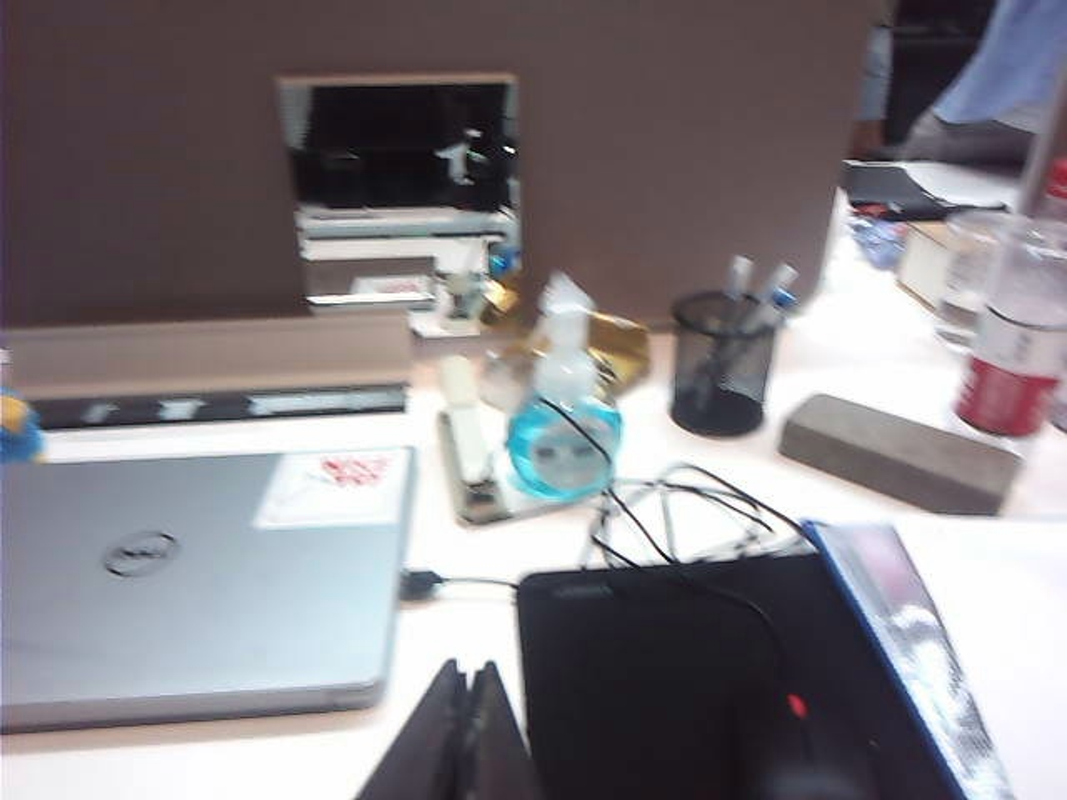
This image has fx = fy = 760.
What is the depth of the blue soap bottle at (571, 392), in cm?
55.5
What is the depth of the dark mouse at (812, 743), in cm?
36.2
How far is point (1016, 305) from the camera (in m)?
0.54
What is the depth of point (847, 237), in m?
1.12
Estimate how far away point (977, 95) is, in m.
1.41
